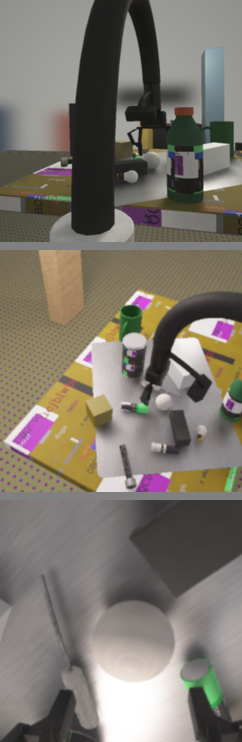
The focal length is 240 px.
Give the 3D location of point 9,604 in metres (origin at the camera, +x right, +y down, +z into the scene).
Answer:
(-0.073, -0.011, 0.147)

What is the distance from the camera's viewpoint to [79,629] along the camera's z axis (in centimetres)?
15.1

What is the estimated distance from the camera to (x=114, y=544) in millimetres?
124

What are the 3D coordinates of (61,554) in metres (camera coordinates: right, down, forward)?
(-0.034, -0.037, 0.129)

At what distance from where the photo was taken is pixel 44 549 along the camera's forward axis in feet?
0.422

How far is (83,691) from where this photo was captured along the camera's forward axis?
159mm

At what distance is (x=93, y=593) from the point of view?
0.453 feet

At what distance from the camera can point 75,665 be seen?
164mm

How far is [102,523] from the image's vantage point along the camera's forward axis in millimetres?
119

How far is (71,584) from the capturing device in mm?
137

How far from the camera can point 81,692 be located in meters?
0.158
